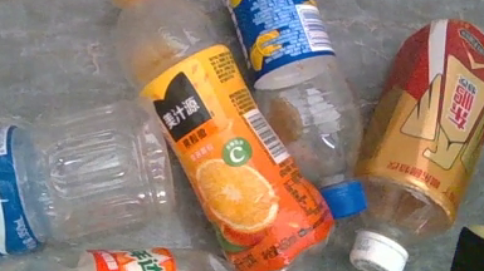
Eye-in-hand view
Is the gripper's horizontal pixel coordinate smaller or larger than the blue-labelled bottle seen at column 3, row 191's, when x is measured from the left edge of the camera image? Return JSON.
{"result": "larger"}
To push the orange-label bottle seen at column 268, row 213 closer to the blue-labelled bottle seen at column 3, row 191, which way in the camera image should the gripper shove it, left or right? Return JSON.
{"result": "left"}
